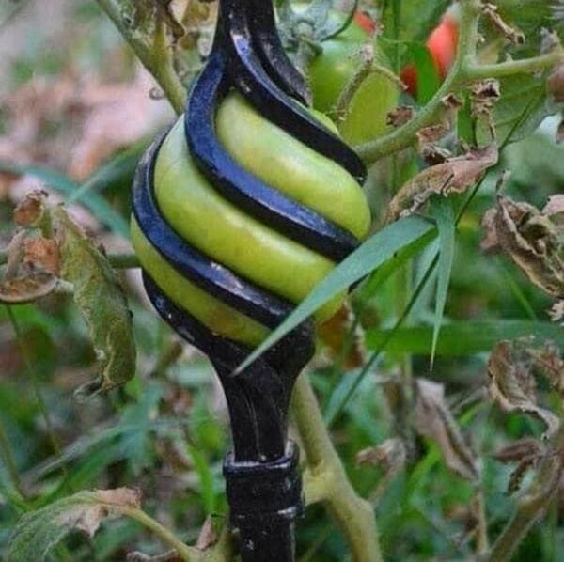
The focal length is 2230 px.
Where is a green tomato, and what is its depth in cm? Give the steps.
Pixel: (244, 228)
Endpoints: (194, 315), (291, 136)
Apparent span = √((291 - 194)² + (315 - 136)²) = 204 px
Physical span ≈ 4.7 cm
Depth = focal length · physical span / apparent span = 2230 · 4.7 / 204 = 51.4 cm
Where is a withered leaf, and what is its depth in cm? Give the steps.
Pixel: (96, 304)
Endpoints: (60, 206), (122, 382)
Apparent span = √((122 - 60)² + (382 - 206)²) = 187 px
Physical span ≈ 4.7 cm
Depth = focal length · physical span / apparent span = 2230 · 4.7 / 187 = 56.0 cm
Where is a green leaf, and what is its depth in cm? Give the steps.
Pixel: (349, 273)
Endpoints: (236, 371), (422, 219)
Apparent span = √((422 - 236)² + (371 - 219)²) = 240 px
Physical span ≈ 5.5 cm
Depth = focal length · physical span / apparent span = 2230 · 5.5 / 240 = 51.1 cm
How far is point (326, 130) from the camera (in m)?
0.521
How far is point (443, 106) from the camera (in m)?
0.532
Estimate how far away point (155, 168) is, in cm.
53.0
